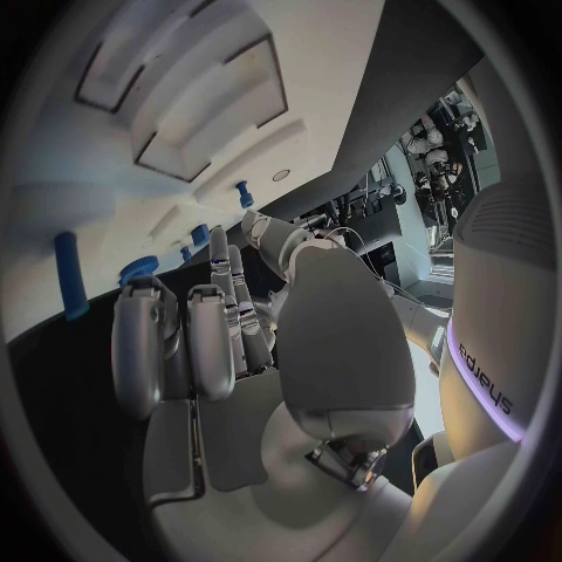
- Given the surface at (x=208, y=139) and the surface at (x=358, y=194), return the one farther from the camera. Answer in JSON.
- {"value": "surface at (x=358, y=194)"}
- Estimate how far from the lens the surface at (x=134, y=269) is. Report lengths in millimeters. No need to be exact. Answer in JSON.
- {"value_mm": 165}
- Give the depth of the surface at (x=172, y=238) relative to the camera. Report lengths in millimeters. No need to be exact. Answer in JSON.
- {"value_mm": 174}
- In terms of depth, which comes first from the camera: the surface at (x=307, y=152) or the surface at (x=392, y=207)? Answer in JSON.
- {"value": "surface at (x=307, y=152)"}
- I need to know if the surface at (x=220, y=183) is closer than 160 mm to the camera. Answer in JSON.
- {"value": true}
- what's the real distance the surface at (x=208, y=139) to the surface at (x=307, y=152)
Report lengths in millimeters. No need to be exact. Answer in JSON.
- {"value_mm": 116}
